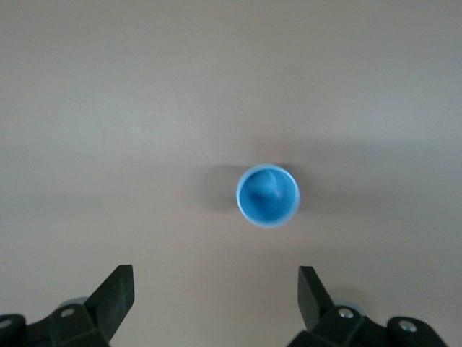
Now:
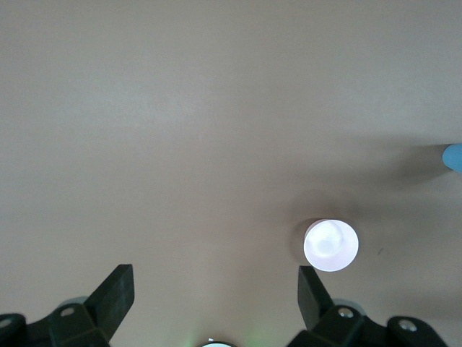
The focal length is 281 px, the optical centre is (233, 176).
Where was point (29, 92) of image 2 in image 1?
out of view
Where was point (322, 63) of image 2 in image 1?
[359, 133]
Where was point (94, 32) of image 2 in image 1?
[67, 92]
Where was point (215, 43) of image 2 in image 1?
[223, 106]
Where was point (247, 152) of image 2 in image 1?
[263, 240]
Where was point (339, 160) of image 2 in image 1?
[378, 249]
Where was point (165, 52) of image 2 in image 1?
[159, 117]
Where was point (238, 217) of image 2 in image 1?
[251, 318]
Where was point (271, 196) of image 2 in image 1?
[292, 293]
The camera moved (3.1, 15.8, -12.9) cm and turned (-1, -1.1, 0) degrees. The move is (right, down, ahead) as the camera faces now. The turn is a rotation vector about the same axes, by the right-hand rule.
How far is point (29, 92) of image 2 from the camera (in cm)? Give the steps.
In image 1: out of view, so can't triangulate
Depth ≈ 61.3 cm
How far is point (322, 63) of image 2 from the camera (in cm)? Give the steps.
In image 1: (359, 133)
Lens distortion: small
Without the rotation = (359, 133) rotated by (1, 1.1, 0) degrees = (366, 128)
Parallax in y = 128 - 63 = 65 px
Pixels from centre = 128 - 176 = -48 px
Depth = (focal length × move down - pixels from centre × move ahead) / parallax = (281 × 15.8 - (-48) × (-12.9)) / 65 = (4439.8 - 619.2) / 65 = 3820.6 / 65 = 58.8 cm
